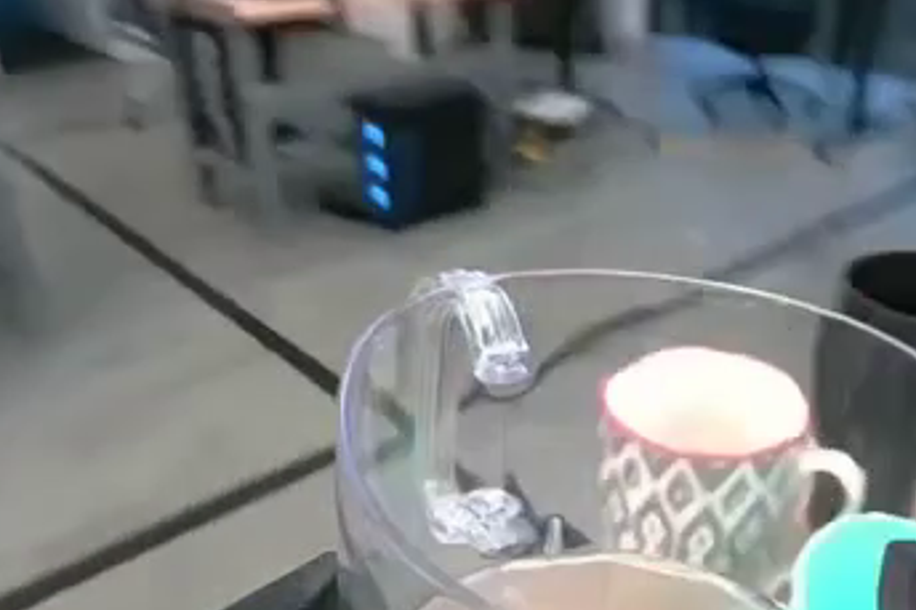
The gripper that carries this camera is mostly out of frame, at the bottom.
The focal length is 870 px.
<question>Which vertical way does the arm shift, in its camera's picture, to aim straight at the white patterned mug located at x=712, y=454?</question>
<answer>up</answer>
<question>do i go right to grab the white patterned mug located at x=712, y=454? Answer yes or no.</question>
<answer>Yes</answer>
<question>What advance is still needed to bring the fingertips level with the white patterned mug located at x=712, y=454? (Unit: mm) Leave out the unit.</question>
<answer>18</answer>
